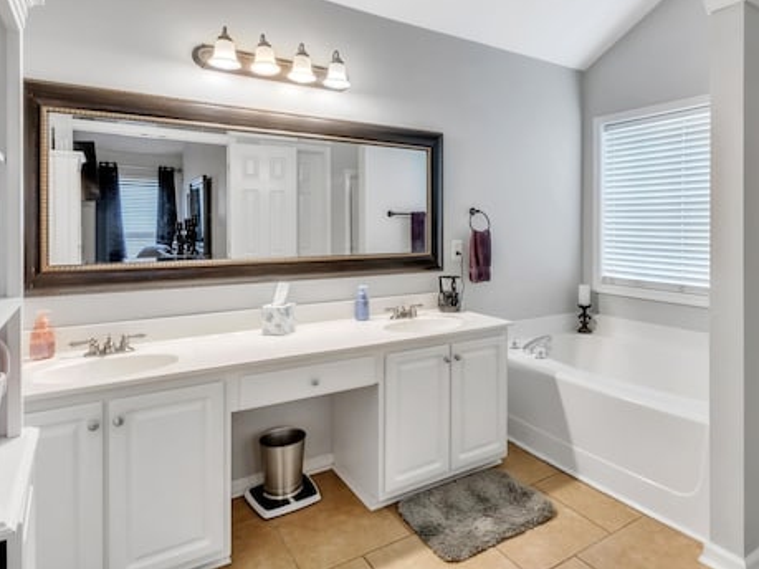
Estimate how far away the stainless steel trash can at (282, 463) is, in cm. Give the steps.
Opposite edges: (282, 427), (282, 499)
Actual size ~ 34.0 cm
Size in the image = 499 - 427 = 72 px
Focal length ~ 490 px
Distance = focal length * actual size / size in the image = 490 * 34.0 / 72 = 231.4 cm
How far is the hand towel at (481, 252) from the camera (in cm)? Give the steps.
Opposite edges: (480, 230), (480, 282)
Actual size ~ 33.2 cm
Size in the image = 282 - 230 = 52 px
Distance = focal length * actual size / size in the image = 490 * 33.2 / 52 = 312.8 cm
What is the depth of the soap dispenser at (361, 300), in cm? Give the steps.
Opposite edges: (362, 284), (361, 321)
Actual size ~ 19.6 cm
Size in the image = sqrt((362 - 361)**2 + (321 - 284)**2) = 37 px
Distance = focal length * actual size / size in the image = 490 * 19.6 / 37 = 259.6 cm
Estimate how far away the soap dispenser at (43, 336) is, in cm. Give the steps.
Opposite edges: (42, 312), (42, 360)
Actual size ~ 18.2 cm
Size in the image = 360 - 312 = 48 px
Distance = focal length * actual size / size in the image = 490 * 18.2 / 48 = 185.8 cm
